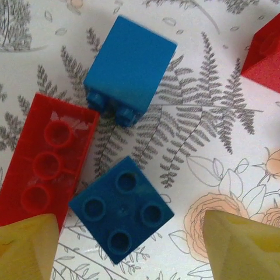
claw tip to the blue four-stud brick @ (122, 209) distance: 8 mm
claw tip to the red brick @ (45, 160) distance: 50 mm
